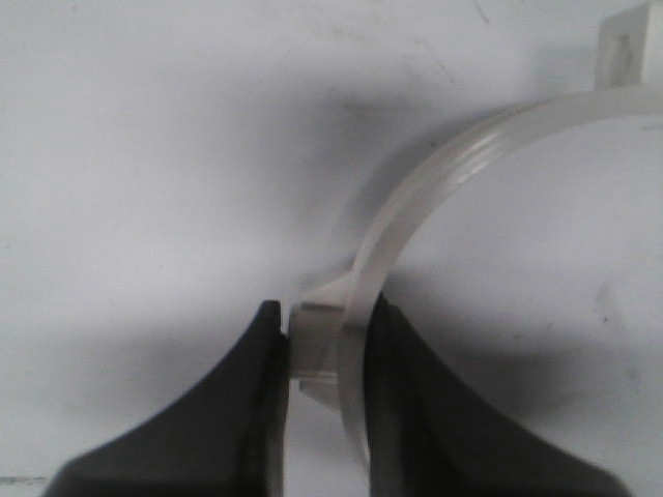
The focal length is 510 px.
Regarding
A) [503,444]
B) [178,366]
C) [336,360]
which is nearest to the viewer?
[503,444]

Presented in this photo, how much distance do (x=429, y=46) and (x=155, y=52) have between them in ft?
0.245

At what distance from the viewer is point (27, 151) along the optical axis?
0.138 metres

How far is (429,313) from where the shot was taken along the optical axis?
148mm

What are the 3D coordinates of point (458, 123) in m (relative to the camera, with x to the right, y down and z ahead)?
(0.036, -0.029, 0.144)

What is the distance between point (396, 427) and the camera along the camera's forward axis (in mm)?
93

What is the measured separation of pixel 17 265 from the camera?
0.141 m

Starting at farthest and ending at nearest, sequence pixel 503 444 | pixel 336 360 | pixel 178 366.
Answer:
pixel 178 366 → pixel 336 360 → pixel 503 444

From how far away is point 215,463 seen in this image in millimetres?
61

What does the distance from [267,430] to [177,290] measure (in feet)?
0.226

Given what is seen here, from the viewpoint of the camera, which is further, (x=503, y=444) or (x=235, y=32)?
(x=235, y=32)

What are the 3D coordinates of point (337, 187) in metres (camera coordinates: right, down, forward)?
(0.001, -0.011, 0.144)

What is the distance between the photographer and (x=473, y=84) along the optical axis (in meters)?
0.143

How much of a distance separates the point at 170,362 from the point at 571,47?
14.4cm

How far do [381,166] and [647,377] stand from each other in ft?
0.341

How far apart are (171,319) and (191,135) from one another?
5.2 cm

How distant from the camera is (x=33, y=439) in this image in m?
0.146

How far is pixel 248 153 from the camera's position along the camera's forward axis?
0.142 metres

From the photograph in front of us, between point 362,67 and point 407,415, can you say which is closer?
point 407,415

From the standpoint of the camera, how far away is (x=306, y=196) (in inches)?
5.67

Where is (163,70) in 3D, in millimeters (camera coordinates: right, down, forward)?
(-46, -42, 138)

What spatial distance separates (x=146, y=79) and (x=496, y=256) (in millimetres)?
110
